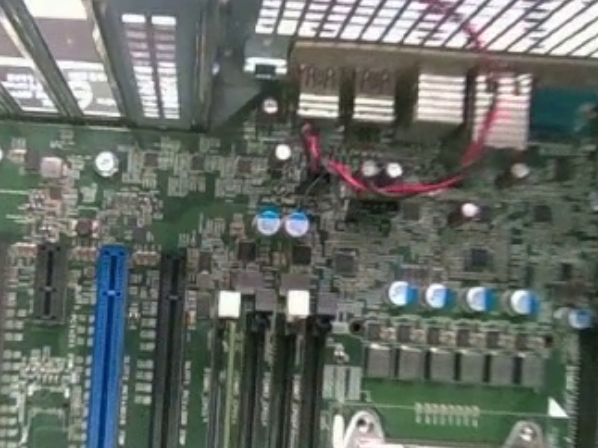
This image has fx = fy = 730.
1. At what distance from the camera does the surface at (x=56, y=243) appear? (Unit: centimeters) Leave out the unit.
23.3
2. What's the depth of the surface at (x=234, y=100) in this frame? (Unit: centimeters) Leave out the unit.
25.2
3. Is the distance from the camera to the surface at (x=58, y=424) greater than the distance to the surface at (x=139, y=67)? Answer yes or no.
yes
